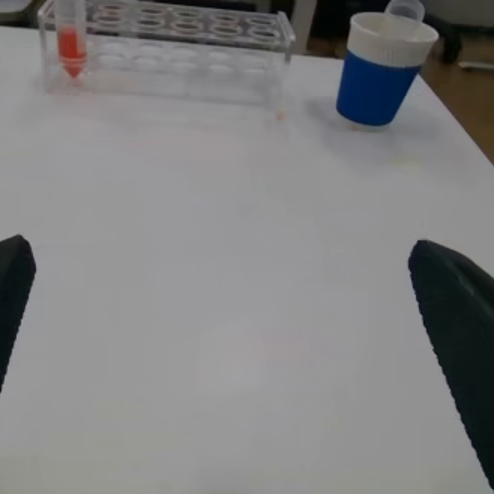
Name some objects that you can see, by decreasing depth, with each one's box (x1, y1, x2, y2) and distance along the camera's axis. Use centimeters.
1. clear test tube rack: [38, 0, 294, 113]; 47.9 cm
2. test tube with red liquid: [54, 0, 87, 80]; 46.8 cm
3. blue paper cup: [336, 12, 438, 129]; 44.0 cm

